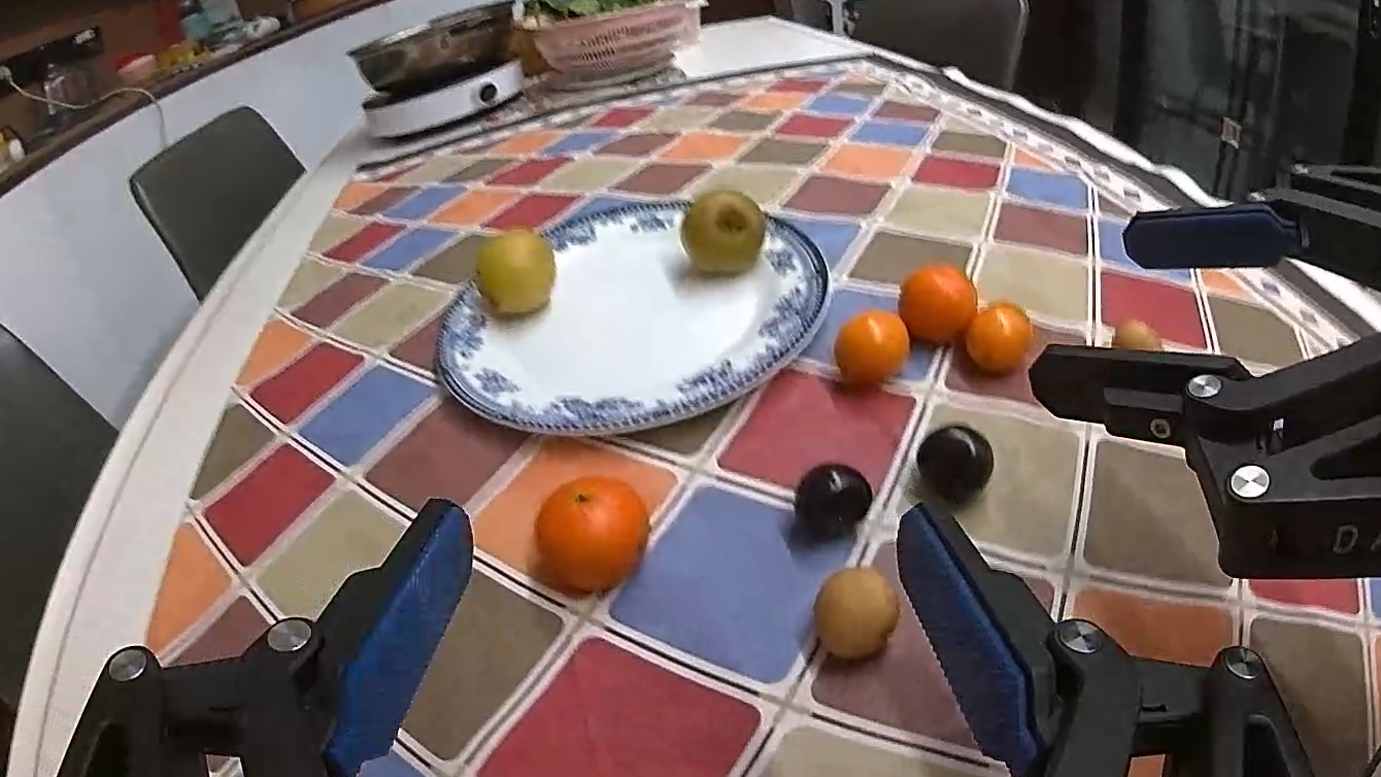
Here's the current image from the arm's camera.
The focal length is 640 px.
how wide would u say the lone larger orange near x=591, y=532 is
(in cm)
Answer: 4 cm
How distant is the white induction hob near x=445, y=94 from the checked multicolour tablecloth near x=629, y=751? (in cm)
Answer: 79 cm
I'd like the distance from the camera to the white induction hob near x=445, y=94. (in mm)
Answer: 743 mm
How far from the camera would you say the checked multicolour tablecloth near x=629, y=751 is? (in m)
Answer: 0.16 m
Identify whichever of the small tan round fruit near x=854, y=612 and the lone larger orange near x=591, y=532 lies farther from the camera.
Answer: the lone larger orange
